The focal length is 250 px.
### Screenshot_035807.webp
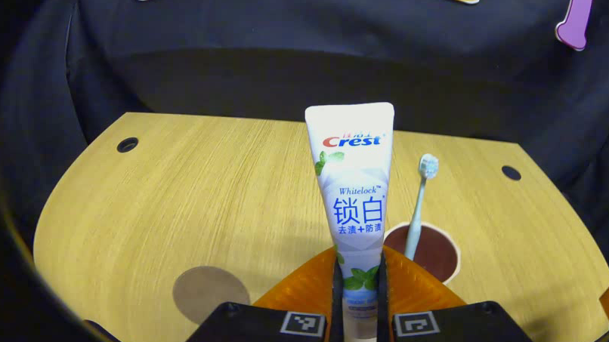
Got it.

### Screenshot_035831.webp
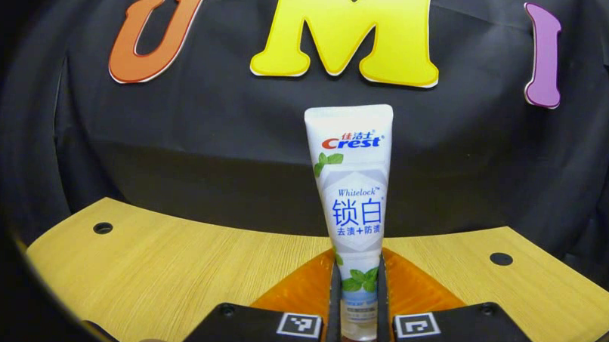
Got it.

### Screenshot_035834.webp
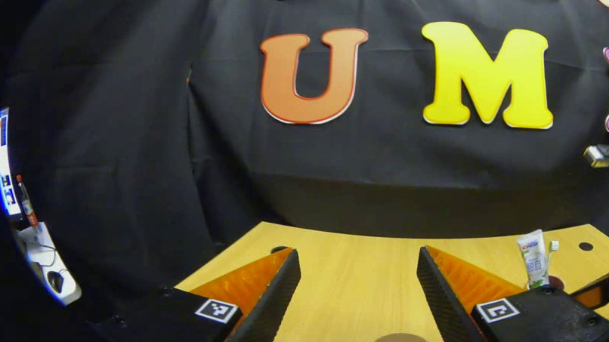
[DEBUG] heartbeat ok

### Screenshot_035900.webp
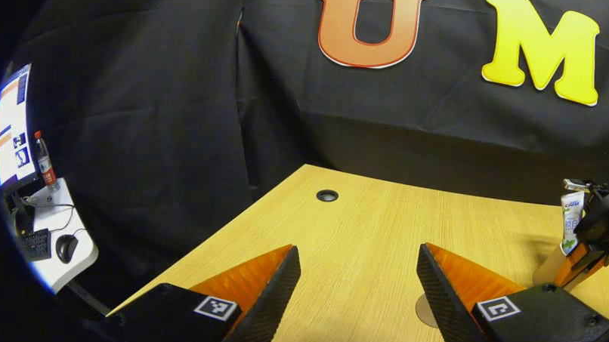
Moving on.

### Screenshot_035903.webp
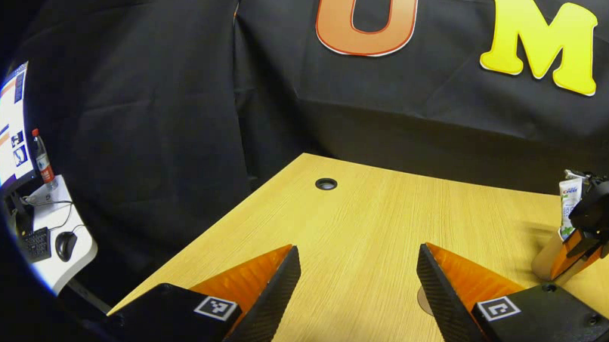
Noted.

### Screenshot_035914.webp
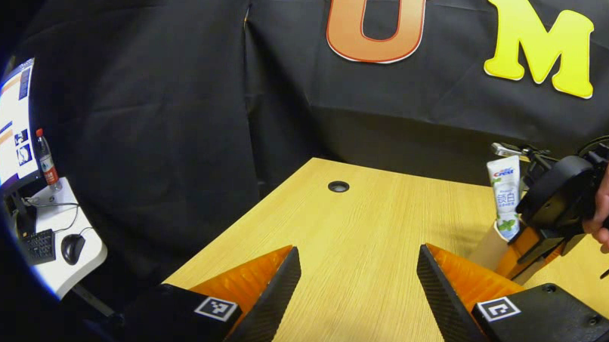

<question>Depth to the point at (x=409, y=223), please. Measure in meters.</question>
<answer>0.450 meters</answer>
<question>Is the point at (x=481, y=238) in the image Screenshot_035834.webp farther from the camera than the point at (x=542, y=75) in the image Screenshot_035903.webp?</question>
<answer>yep</answer>
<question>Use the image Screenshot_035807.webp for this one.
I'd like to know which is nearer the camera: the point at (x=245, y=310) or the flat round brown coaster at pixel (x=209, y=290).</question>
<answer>the point at (x=245, y=310)</answer>
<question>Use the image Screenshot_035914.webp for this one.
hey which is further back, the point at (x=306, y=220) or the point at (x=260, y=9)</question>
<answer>the point at (x=260, y=9)</answer>
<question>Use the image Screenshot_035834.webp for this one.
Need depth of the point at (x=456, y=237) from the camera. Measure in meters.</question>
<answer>0.536 meters</answer>
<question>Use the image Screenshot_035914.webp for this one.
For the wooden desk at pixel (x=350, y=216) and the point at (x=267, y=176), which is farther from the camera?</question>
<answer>the point at (x=267, y=176)</answer>
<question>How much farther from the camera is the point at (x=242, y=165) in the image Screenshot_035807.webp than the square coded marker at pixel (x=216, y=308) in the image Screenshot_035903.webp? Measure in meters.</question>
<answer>0.335 meters</answer>
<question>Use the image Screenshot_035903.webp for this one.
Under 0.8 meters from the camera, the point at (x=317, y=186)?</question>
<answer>yep</answer>
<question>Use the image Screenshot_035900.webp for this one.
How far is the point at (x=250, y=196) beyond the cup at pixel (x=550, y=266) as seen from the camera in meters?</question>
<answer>0.621 meters</answer>
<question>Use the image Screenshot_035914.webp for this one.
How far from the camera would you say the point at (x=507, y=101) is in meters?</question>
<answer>0.422 meters</answer>
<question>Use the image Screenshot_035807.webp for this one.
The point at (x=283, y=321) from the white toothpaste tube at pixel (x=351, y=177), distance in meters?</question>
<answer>0.070 meters</answer>
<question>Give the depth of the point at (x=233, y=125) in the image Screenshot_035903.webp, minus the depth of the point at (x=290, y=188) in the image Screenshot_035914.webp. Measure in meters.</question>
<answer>0.127 meters</answer>
